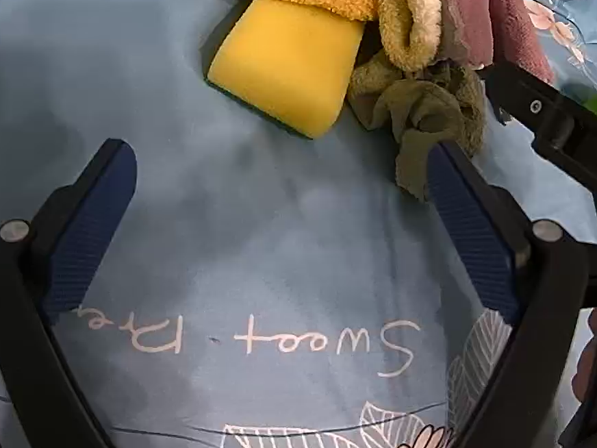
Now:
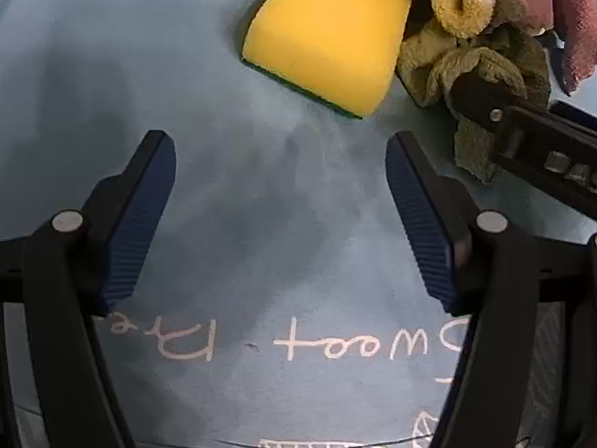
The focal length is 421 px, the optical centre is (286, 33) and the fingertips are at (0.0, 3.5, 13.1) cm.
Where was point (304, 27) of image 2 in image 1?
[265, 54]
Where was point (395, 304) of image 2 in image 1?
[340, 305]
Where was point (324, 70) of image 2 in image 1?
[281, 95]
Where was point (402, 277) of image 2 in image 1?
[347, 282]
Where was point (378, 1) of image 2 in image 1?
[333, 33]
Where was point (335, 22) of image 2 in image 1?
[294, 52]
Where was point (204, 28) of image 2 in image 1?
[171, 48]
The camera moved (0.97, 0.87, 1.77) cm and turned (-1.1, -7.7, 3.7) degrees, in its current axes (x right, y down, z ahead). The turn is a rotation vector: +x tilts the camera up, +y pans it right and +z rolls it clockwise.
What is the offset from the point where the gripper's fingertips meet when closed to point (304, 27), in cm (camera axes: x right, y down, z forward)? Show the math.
Same point in image 1: (265, 54)
Lens distortion: small
With the camera's turn undone = (265, 54) rotated by (1.1, 7.7, -3.7) degrees = (323, 45)
Shift in x = 323 - 304 = 19 px
Pixels from centre = 323 - 286 = 37 px
Depth = (focal length * move right - pixels from centre * move ahead) / shift = (421 * 0.97 - 37 * 1.77) / 19 = (408.37 - 65.49) / 19 = 342.88 / 19 = 18.0 cm
Right of the camera = (x - centre x) * depth / focal length = (304 - 286) * 18.0 / 421 = 0.8 cm
Down from the camera = (y - centre y) * depth / focal length = (27 - 33) * 18.0 / 421 = -0.3 cm
From the fingertips = (right, down, depth) - fingertips = (0.8, -0.3, 18.0) - (0.0, 3.5, 13.1) = (0.8, -3.8, 4.9) cm
Would closing now pinch that exact spot? no
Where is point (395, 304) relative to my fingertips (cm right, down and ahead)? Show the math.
Same point in image 1: (340, 305)
Lens distortion: too large to triangulate
Estimated depth: about 13.7 cm
Right of the camera: about 4.3 cm
Down from the camera: about 10.7 cm
From the fingertips = (right, down, depth) - fingertips = (4.3, 10.7, 13.7) - (0.0, 3.5, 13.1) = (4.3, 7.2, 0.6) cm
Would closing now pinch that exact spot? no
